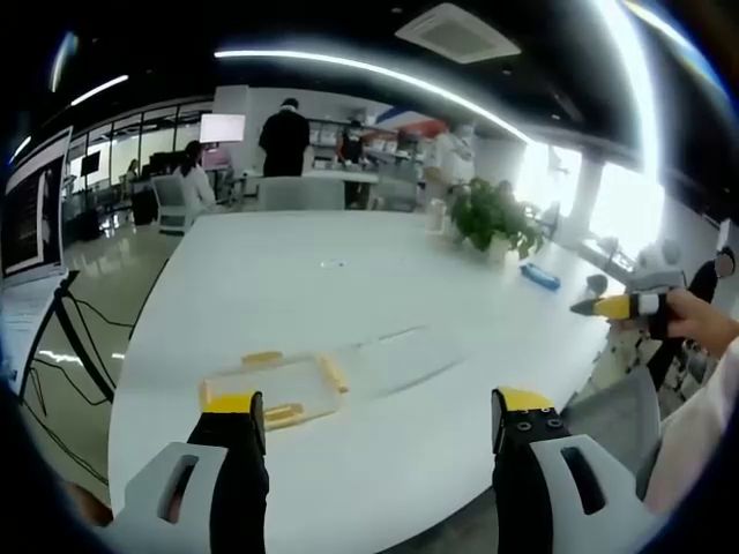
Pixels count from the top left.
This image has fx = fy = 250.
What is the depth value of the big white table located at x=346, y=289 in centimetres? Leave out the unit.
54.8

How far are point x=207, y=212 and the big white table located at x=346, y=289 from each other in centimetres? Leave out the unit.
201.7

Which one is more distant from the lens: point x=295, y=346 or point x=207, y=212?
point x=207, y=212

Point x=574, y=360 or point x=408, y=416, farther from camera?
point x=574, y=360

Identify the one closer to the camera: point x=221, y=360 or point x=301, y=435.
point x=301, y=435

the camera and point x=469, y=141 less than 100 cm apart?
No

